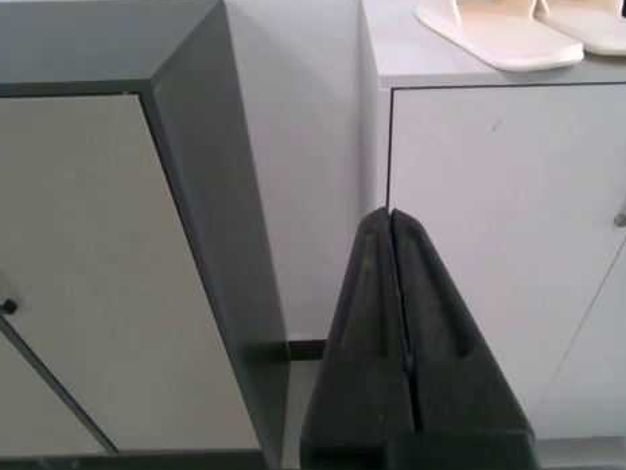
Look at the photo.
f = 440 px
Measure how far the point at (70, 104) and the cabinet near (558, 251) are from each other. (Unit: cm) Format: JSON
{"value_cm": 48.4}
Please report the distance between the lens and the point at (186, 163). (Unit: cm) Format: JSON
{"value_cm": 43.7}
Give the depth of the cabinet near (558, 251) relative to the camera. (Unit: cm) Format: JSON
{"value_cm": 45.3}
